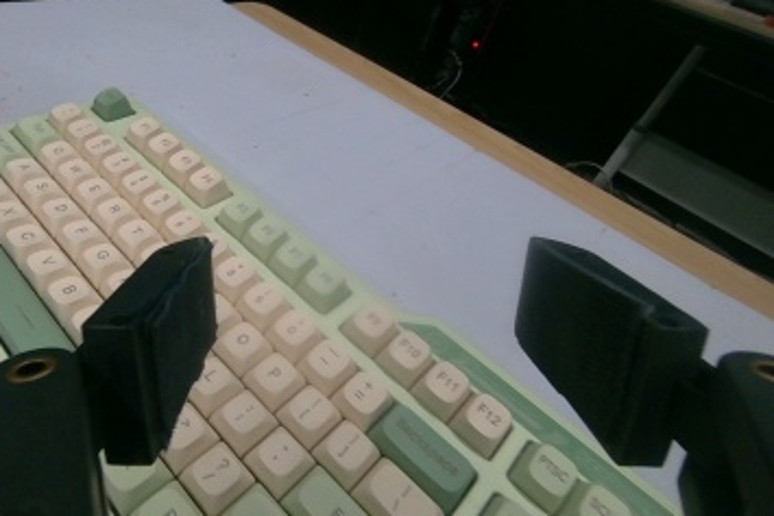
Input: How far off is the keyboard at column 354, row 416 from the green key at column 410, row 445?
Output: 2.2cm
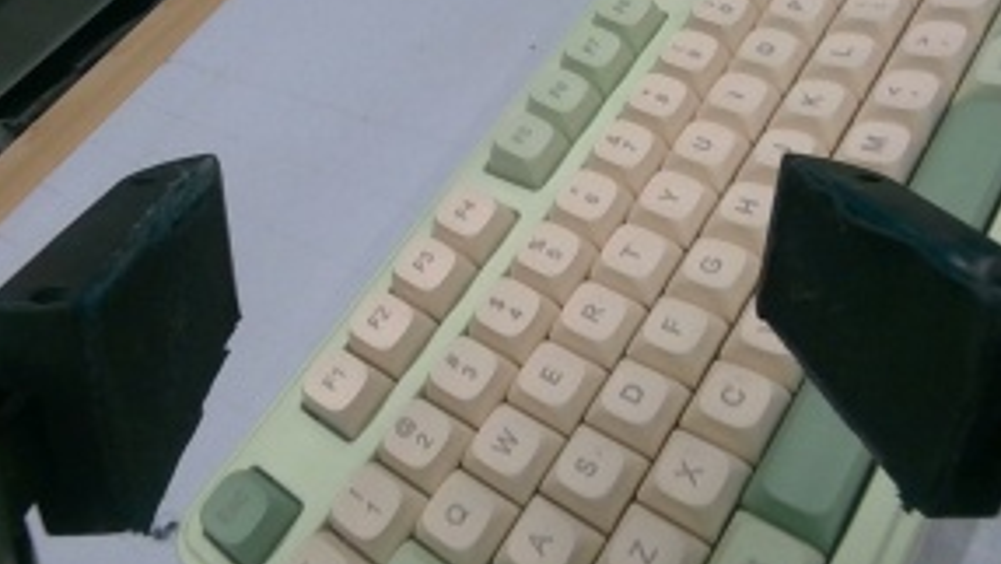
Input: How far off is the green key at column 250, row 509 from the keyboard at column 547, row 481?
Output: 6.9cm
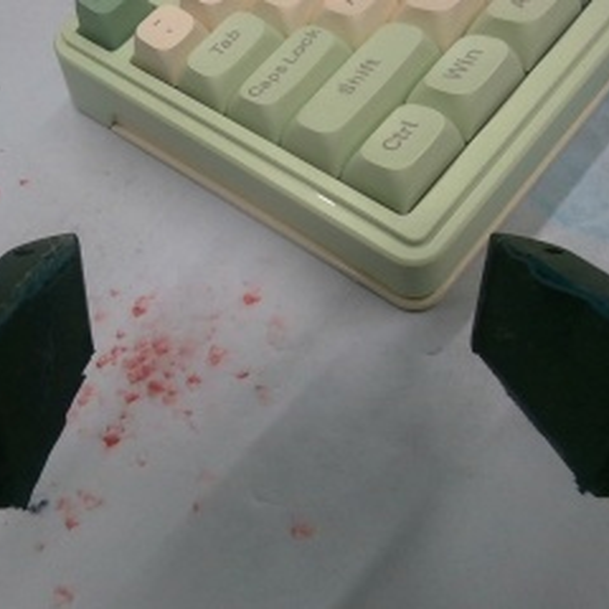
Input: How far off is the Ctrl key at column 412, row 145 from the green key at column 364, row 92?
Output: 1.9cm
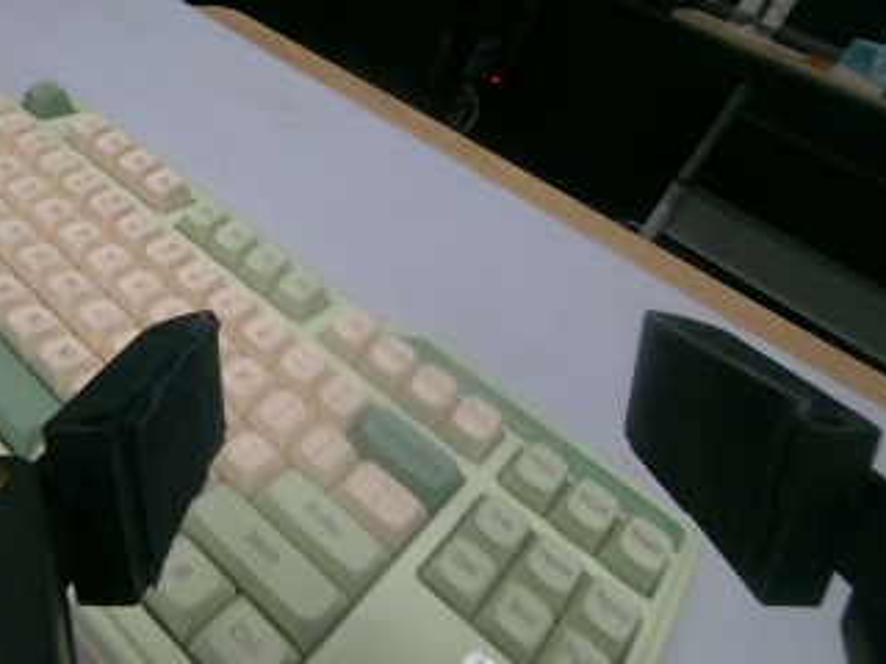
Input: How far off is the keyboard at column 413, row 532 from the green key at column 344, row 551?
Output: 2.4cm
